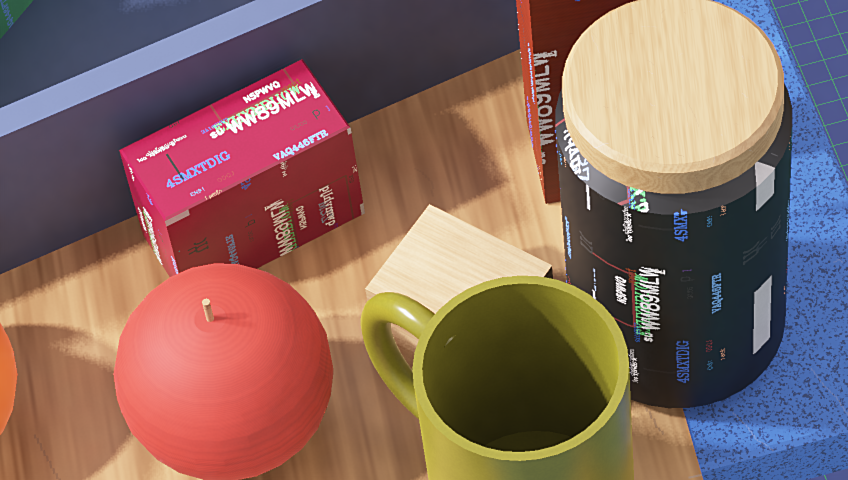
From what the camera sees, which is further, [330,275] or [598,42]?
[330,275]

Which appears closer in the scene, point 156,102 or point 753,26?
point 753,26

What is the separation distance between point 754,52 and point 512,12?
184 millimetres

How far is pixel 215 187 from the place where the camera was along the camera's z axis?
1047mm

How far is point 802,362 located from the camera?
1.054 metres

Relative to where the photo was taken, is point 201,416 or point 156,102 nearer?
point 201,416

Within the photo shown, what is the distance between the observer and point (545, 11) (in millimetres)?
1006

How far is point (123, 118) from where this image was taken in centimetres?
106.4

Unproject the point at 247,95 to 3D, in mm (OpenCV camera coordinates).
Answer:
(-61, -50, 1068)

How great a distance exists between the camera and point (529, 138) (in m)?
1.115

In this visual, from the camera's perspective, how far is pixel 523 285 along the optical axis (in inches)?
38.05

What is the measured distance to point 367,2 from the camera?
1076 millimetres

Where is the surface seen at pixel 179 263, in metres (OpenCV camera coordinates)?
(-0.085, 0.008, 1.065)

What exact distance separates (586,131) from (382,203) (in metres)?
0.178

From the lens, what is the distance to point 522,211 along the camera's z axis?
1097 mm

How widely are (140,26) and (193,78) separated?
98 mm

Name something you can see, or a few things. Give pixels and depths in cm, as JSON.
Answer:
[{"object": "box", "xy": [246, 175], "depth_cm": 104.9}]

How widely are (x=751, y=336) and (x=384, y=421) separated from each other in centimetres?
13.1
